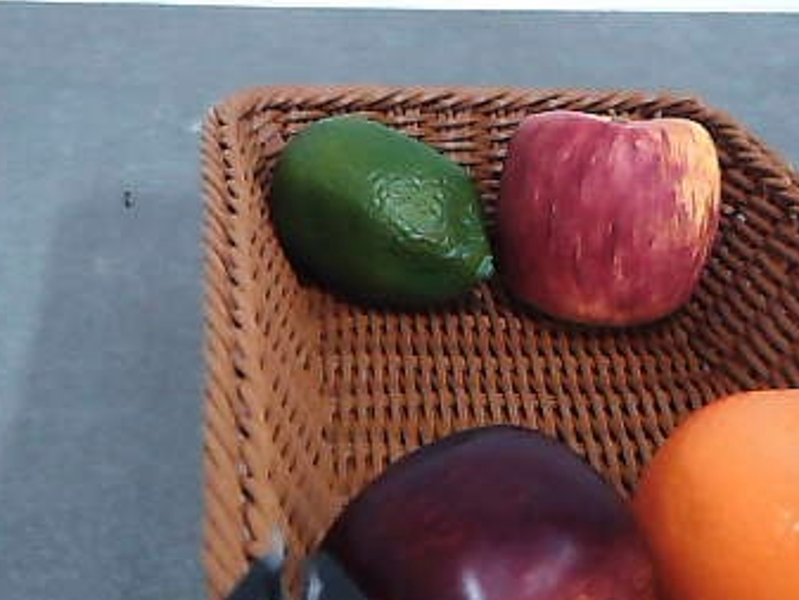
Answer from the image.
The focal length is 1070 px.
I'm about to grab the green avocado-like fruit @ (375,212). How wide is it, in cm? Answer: The green avocado-like fruit @ (375,212): about 5.6 cm.
